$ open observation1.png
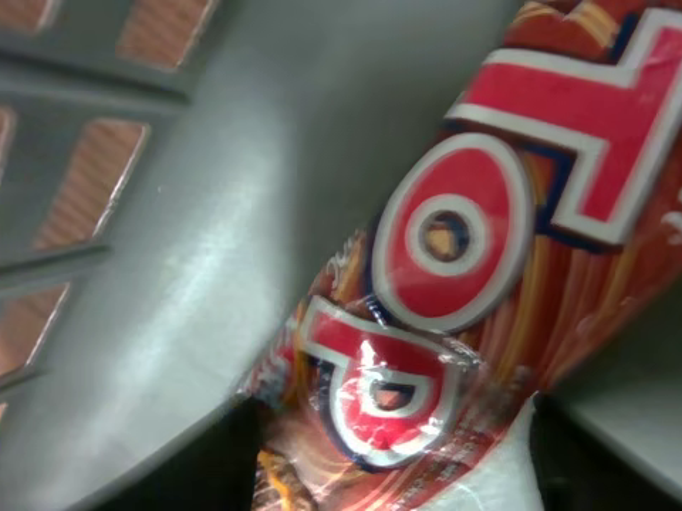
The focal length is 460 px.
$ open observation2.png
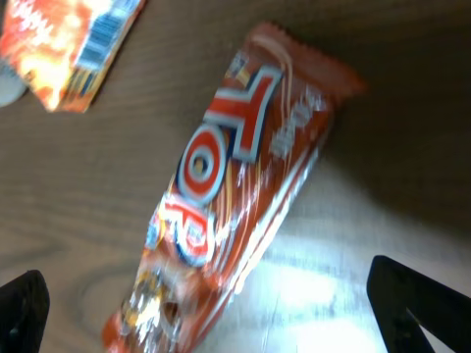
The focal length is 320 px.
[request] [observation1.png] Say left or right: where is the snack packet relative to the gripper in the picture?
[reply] Right.
